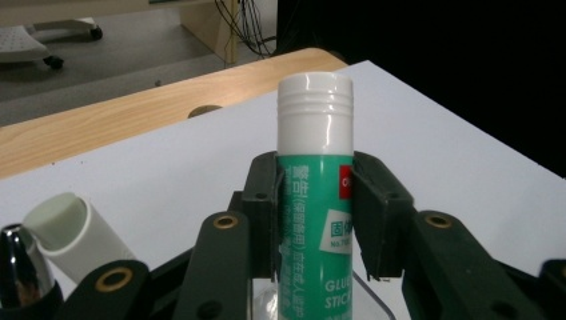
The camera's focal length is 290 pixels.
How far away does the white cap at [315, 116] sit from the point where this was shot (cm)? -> 7.9 cm
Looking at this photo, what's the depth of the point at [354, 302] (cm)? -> 19.0 cm
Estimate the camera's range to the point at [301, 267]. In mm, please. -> 76 mm
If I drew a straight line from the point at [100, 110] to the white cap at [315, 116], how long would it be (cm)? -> 31.9 cm
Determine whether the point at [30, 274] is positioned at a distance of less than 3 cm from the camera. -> no
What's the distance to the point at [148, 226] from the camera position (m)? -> 0.207 m
